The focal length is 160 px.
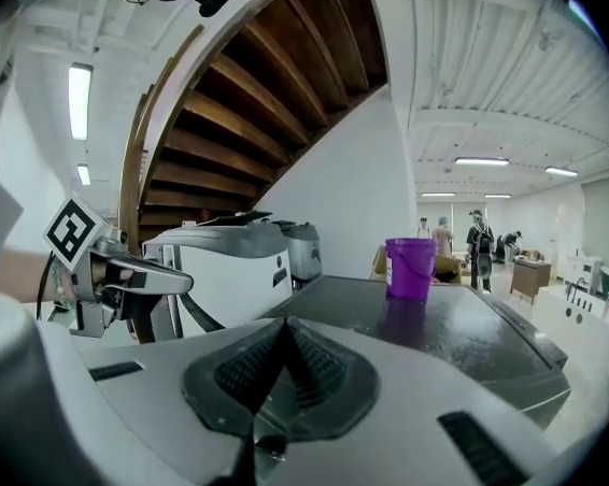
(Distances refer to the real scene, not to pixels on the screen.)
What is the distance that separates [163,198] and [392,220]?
202.9cm

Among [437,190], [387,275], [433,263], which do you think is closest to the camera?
[433,263]

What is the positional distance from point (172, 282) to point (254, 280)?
14.83 inches

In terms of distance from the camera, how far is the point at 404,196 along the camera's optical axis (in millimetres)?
1324

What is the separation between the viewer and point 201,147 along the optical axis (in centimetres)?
93.5

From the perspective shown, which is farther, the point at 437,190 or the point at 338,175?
the point at 437,190

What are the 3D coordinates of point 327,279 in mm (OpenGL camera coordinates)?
(98, -152, -673)

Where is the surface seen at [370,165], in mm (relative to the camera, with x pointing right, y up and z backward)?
(624, 721, -1372)

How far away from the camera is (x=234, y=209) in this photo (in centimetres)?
176.8

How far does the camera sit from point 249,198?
1.789 m

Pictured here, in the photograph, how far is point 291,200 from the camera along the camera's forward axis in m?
1.699

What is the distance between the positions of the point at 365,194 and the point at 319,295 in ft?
4.048

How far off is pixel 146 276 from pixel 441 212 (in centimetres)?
673.8

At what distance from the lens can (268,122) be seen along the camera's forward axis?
1.086 m

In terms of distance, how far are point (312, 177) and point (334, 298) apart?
4.512 feet

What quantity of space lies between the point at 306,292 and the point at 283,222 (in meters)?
0.839

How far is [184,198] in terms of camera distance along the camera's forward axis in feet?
4.029

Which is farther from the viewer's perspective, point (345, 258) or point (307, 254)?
point (345, 258)

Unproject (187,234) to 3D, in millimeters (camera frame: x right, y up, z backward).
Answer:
(-427, 27, -510)

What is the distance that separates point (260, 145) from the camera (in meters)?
1.197

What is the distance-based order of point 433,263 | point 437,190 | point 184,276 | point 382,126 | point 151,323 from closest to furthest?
point 184,276 → point 433,263 → point 151,323 → point 382,126 → point 437,190

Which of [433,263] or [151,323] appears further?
[151,323]

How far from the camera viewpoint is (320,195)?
1.578 metres
